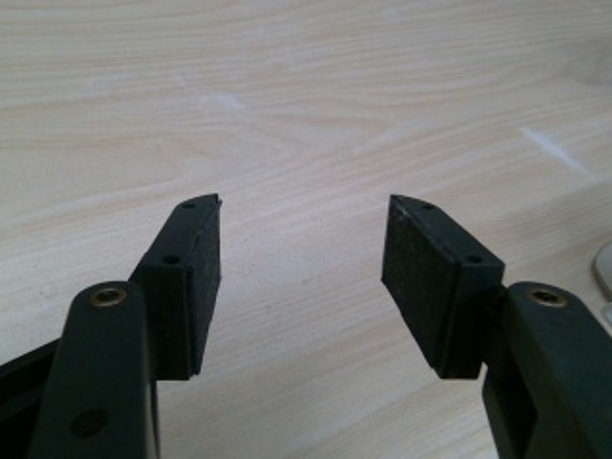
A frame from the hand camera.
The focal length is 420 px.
So how far is the spot at (561, 21) from the spot at (173, 194)?
A) 39 cm
B) 62 cm
C) 25 cm
D) 97 cm
A
Please report how much more distance separates the camera from the spot at (463, 199) than from the spot at (41, 196).
A) 6 cm
B) 11 cm
A
Distance, the spot at (523, 251) to the spot at (437, 310)?
A) 16 cm
B) 7 cm
C) 76 cm
D) 35 cm
A
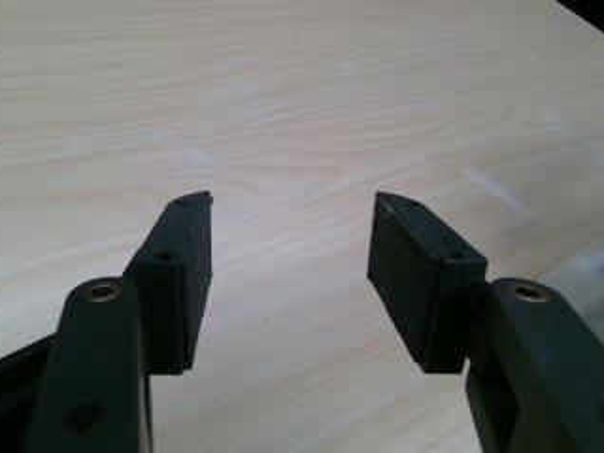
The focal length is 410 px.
So how far is the spot at (336, 127) from the spot at (172, 306)?
A) 24 cm
B) 34 cm
A
Please report how much more distance separates the camera from the spot at (336, 127) than from the spot at (40, 359).
A) 14 cm
B) 9 cm
C) 37 cm
D) 23 cm
D
Distance, the spot at (529, 208) to the spot at (40, 359)?
A) 32 cm
B) 15 cm
C) 7 cm
A
